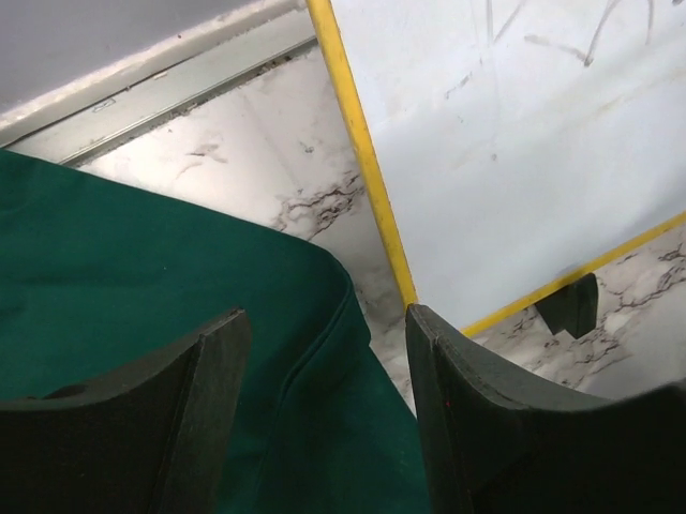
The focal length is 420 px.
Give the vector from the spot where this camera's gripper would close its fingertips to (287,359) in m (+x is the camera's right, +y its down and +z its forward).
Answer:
(-0.020, 0.027, 0.047)

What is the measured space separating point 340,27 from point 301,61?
0.110 meters

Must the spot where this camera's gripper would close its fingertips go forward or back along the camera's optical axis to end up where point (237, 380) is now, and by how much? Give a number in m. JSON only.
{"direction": "back", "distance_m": 0.021}

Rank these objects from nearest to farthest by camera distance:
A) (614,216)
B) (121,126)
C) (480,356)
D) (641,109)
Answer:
(480,356) → (641,109) → (614,216) → (121,126)

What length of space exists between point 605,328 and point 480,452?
0.194 metres

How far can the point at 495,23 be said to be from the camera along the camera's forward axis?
0.135 meters

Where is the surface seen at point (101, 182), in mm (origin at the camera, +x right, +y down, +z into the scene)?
(-118, -38, 199)

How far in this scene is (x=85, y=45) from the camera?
0.193m

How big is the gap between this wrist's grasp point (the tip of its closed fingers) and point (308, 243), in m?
0.063

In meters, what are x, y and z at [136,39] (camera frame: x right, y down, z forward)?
(-0.104, -0.110, 0.205)

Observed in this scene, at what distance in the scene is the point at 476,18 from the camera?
0.435ft

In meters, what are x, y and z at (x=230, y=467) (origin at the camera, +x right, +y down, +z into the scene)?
(-0.052, 0.092, 0.187)

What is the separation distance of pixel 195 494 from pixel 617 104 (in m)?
0.192

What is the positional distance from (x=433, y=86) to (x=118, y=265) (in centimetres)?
15.5

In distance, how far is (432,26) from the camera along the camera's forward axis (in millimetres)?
129

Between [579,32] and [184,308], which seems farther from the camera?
[184,308]

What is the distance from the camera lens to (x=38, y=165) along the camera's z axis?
19.3 cm

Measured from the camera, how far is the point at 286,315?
19.9 cm

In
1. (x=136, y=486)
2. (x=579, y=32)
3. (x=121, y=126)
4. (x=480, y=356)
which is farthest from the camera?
(x=121, y=126)

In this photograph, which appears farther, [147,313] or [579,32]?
[147,313]

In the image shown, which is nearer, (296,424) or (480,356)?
(480,356)

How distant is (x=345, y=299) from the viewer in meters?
0.197

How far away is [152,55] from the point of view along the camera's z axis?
0.213m

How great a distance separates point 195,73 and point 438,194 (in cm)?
14.8

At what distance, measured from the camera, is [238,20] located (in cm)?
22.1

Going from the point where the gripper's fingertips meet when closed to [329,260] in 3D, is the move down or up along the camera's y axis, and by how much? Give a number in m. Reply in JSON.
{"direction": "up", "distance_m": 0.019}

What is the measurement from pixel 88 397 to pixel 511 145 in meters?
0.151
